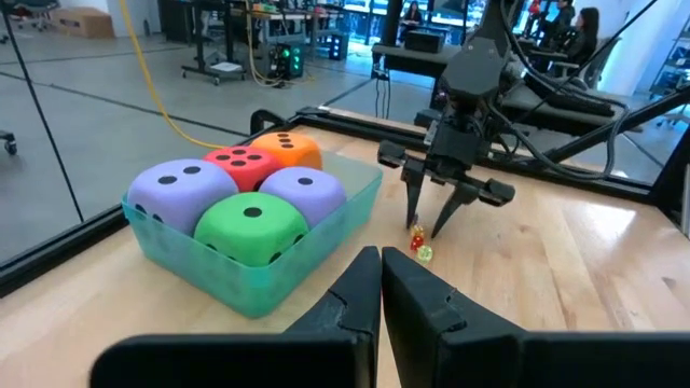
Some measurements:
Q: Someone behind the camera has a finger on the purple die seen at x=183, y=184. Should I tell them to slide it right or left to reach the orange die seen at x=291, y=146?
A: right
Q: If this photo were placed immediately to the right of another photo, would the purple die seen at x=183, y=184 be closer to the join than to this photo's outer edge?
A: yes
